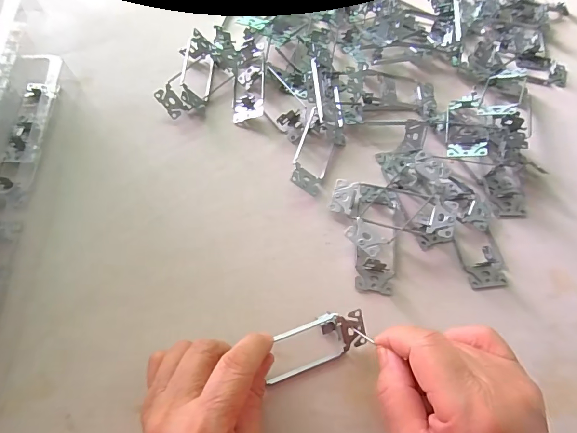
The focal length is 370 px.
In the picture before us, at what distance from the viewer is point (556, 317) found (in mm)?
329

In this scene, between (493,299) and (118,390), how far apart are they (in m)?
0.315

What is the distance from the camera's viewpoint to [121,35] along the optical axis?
0.435m

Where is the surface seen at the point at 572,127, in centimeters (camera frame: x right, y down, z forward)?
(30.6, -9.6, 42.7)

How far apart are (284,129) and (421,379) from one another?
0.262 meters

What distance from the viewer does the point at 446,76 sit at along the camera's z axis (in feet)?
1.471

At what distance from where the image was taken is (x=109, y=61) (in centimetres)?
41.4

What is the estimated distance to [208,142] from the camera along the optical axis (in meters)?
0.377

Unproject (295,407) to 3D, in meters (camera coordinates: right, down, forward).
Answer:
(0.005, 0.142, 0.278)

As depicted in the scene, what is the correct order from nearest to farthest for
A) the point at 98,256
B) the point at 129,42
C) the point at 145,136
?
the point at 98,256, the point at 145,136, the point at 129,42

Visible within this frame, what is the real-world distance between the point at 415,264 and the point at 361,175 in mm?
98

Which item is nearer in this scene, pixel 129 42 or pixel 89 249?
pixel 89 249

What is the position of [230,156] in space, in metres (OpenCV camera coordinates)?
(-0.060, -0.061, 0.371)

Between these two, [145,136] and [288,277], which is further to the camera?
[145,136]

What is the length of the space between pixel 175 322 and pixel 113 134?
20.7 cm

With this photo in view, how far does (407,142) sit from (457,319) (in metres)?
0.178

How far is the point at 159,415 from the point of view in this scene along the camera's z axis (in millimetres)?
219

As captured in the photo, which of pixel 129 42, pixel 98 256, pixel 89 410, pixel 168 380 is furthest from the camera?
pixel 129 42

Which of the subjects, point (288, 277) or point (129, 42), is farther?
point (129, 42)

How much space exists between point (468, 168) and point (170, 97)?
1.025ft

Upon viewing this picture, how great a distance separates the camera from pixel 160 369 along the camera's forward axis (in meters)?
0.244

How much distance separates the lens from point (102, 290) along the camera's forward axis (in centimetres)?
30.1

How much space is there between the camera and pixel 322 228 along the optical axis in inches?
13.66
